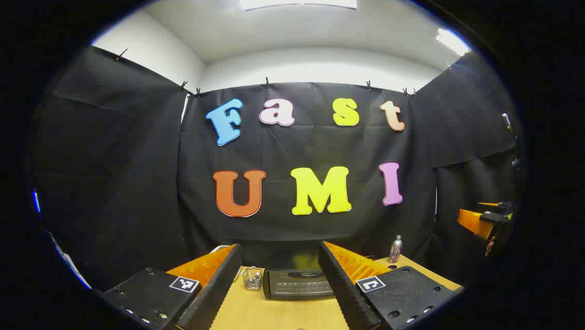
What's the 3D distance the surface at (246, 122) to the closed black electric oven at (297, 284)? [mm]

roughly 963 millimetres

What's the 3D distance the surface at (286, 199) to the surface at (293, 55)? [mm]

roughly 1620 millimetres

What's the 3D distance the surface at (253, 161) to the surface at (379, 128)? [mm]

roughly 842 millimetres

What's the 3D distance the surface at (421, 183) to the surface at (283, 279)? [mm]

roughly 1019 millimetres

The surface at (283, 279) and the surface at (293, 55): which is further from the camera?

the surface at (293, 55)

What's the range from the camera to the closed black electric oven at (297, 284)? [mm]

roughly 390 millimetres

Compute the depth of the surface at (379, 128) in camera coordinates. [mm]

roughly 963 millimetres

